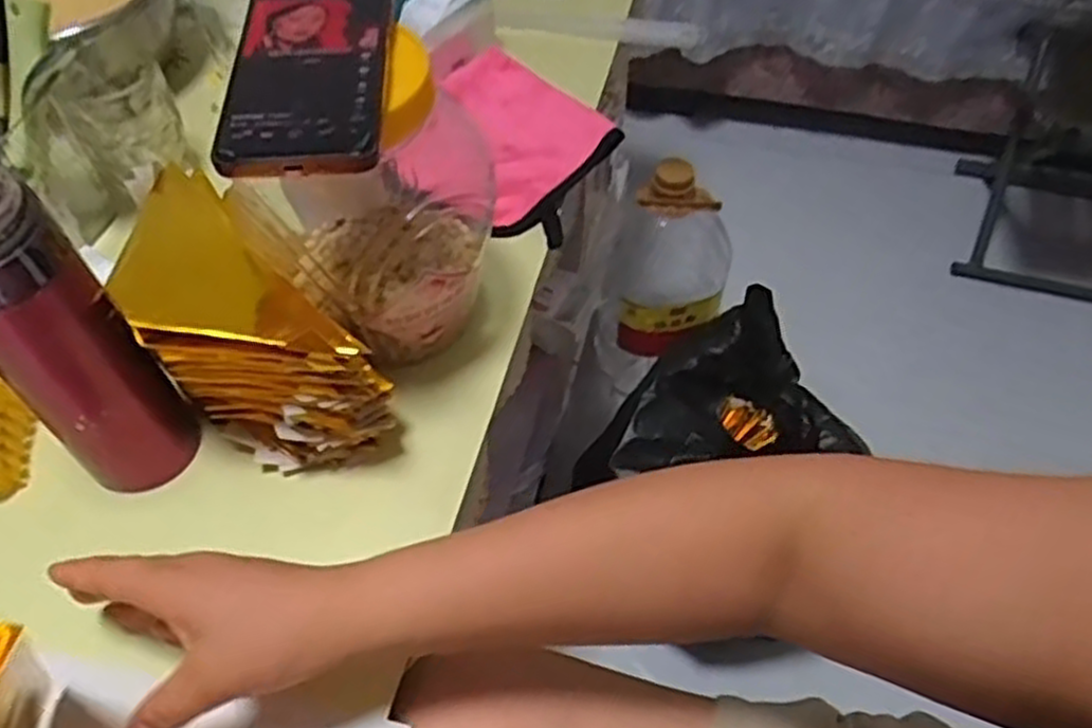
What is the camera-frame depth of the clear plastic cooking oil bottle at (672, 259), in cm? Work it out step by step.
Opposite edges: (690, 163), (634, 356)
Actual size parallel to the image plane ≈ 24.8 cm
Size in pixels = √((690 - 634)² + (356 - 163)²) = 201 px
Focal length ≈ 820 px
Distance = focal length · actual size / size in pixels = 820 · 24.8 / 201 = 101.2 cm
